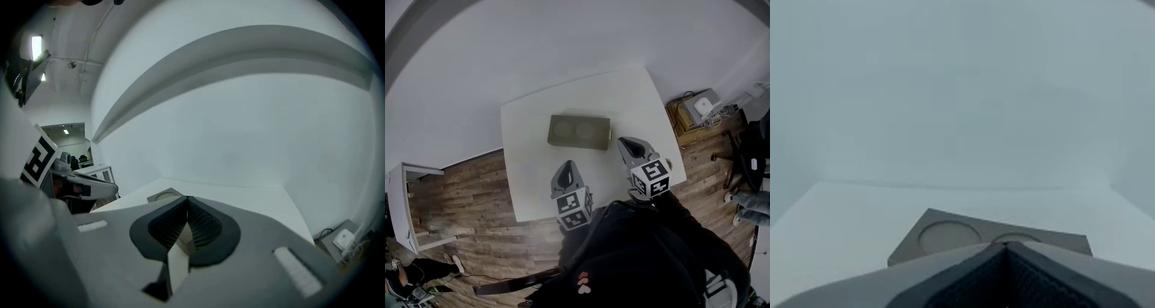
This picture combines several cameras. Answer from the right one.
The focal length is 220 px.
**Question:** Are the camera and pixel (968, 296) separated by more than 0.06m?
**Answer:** yes

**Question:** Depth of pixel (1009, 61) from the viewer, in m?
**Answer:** Roughly 0.46m.

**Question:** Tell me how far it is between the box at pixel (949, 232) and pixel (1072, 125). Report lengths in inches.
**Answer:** About 16in.

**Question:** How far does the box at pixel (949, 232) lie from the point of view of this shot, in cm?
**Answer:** The camera is 30cm from the box at pixel (949, 232).

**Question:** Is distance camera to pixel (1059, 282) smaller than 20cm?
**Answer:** yes

